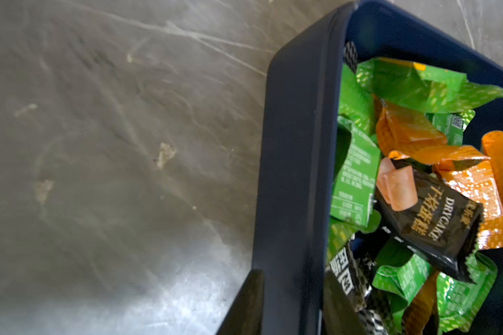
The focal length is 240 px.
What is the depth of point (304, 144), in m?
0.091
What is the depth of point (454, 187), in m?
0.144
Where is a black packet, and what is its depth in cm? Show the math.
Pixel: (438, 226)
Edges: (415, 252), (451, 188)
Apparent size = sqrt((451 - 415)^2 + (252 - 188)^2) = 73 px
True size ≈ 4.1 cm
Distance from the camera = focal length * true size / apparent size = 240 * 4.1 / 73 = 13.5 cm
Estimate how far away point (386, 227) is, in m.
0.134
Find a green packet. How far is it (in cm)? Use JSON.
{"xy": [424, 88], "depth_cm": 12.9}
